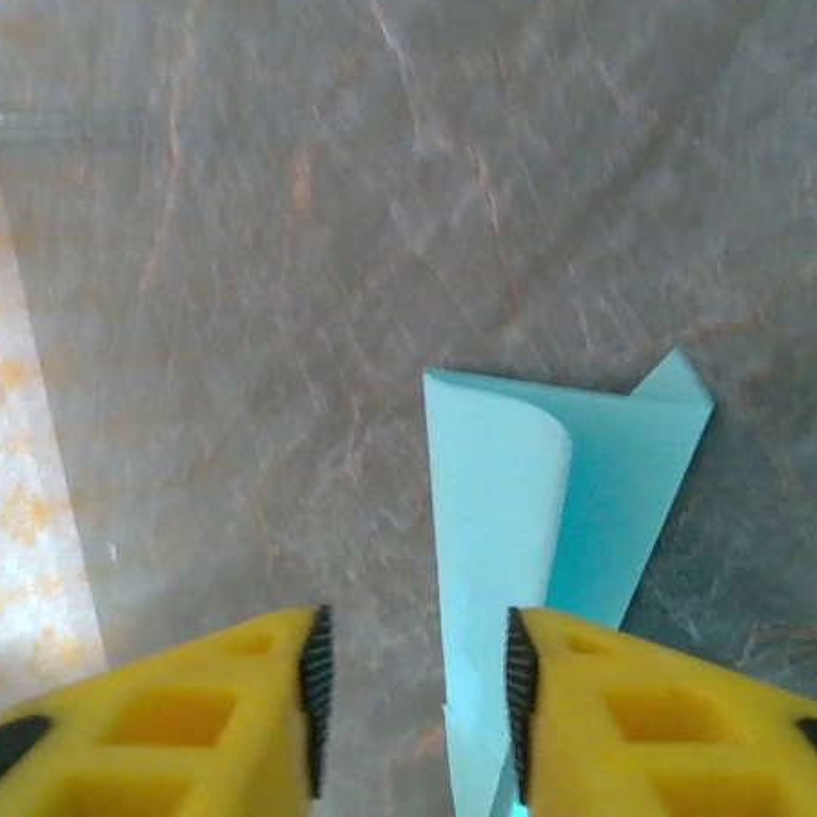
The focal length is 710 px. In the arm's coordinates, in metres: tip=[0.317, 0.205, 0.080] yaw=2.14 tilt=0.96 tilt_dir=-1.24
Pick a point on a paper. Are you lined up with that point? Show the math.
Paper: pixel (554, 480)
Going straight down, the gripper lands at: (707, 514)
Gap right in the image: about -0.028 m
Gap up in the image: about -0.001 m
Image right, in the arm's axes = (cos(yaw), sin(yaw)) = (cos(2.14), sin(2.14)) = (-0.539, 0.842)
Image up, in the arm's axes = (-sin(yaw), cos(yaw)) = (-0.842, -0.539)
Move = gap right * image right + gap up * image up = -0.028 * (-0.539, 0.842) + (-0.001) * (-0.842, -0.539) = (0.016, -0.023) m
Goal = tip + move = (0.317, 0.205) + (0.016, -0.023) = (0.333, 0.182) m
Distance to move = sqrt(0.016^2 + (-0.023)^2) = 0.028 m
Lined up (within 0.02 m)? 0.028 >= 0.02, so no
